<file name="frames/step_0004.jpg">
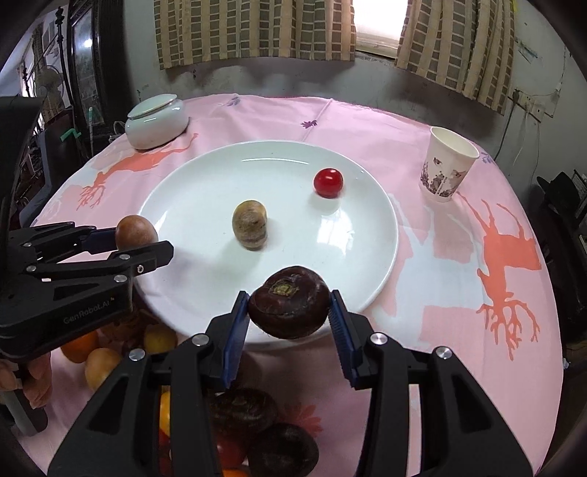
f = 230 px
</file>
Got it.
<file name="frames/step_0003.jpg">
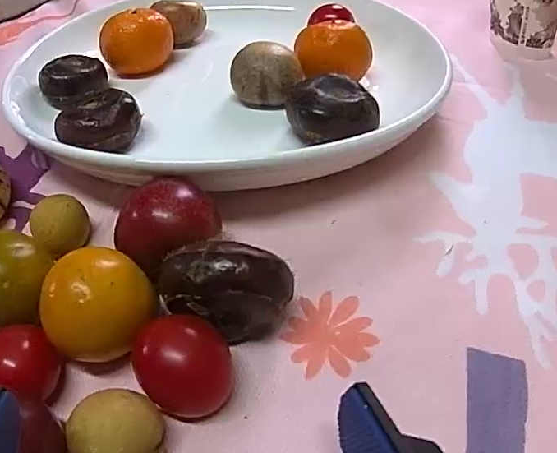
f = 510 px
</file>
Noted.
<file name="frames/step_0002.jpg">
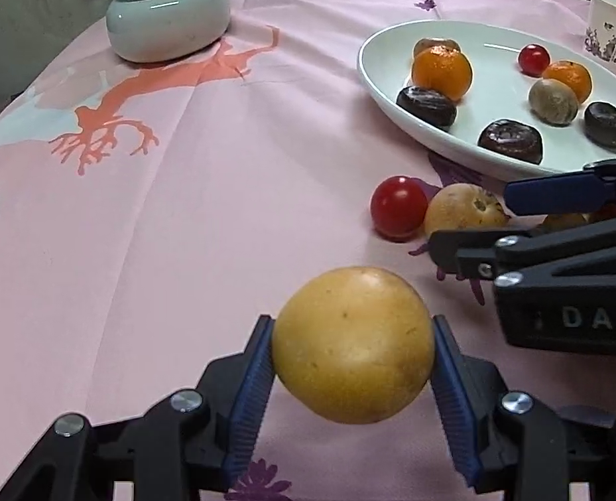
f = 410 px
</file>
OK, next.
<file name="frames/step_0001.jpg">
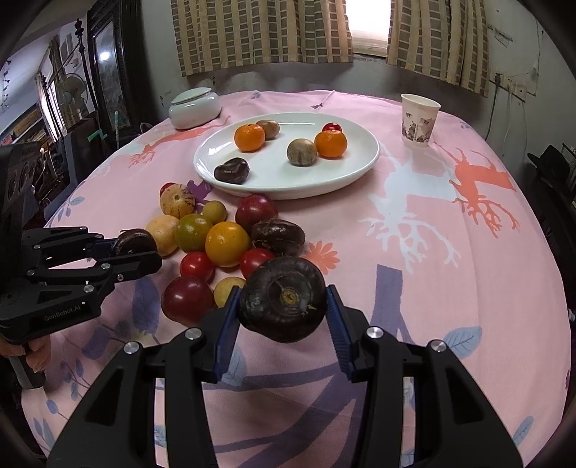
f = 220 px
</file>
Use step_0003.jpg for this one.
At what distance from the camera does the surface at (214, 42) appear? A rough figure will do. 33 cm, roughly.
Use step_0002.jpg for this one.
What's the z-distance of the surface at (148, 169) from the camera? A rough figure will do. I'd estimate 25 cm.
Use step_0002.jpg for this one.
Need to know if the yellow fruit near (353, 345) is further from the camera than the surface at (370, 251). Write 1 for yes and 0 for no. 0
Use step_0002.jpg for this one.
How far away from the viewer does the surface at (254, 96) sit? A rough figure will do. I'd say 30 cm.
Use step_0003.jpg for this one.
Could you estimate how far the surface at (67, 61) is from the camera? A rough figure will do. 27 cm from the camera.
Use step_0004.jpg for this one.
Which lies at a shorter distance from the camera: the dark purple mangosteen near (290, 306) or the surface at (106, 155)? The dark purple mangosteen near (290, 306) is nearer.
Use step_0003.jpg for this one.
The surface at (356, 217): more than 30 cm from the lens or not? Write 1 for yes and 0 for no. 0
